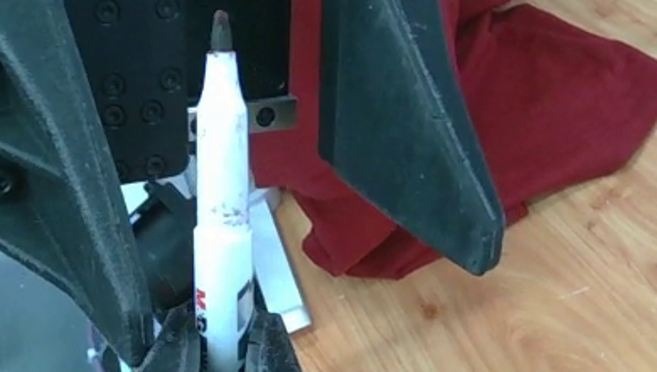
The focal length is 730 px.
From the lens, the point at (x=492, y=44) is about 74 cm away.
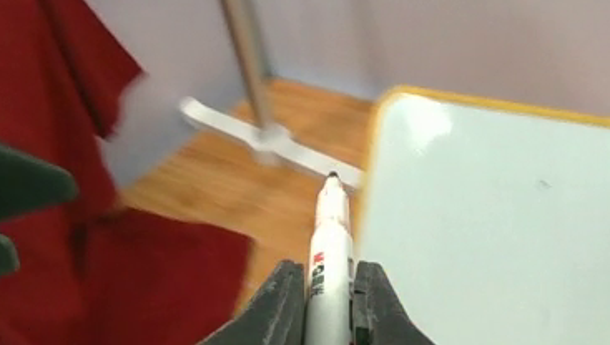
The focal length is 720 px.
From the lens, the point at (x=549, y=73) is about 80 cm away.
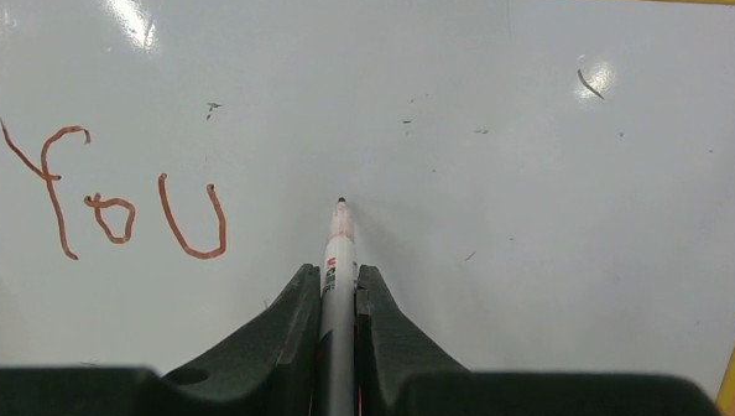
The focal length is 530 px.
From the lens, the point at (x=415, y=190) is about 20 cm away.
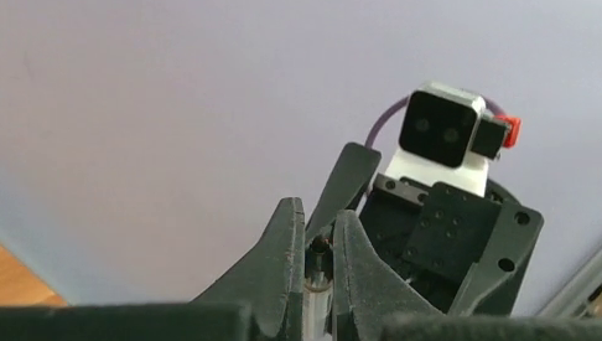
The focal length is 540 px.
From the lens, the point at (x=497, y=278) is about 24 cm away.
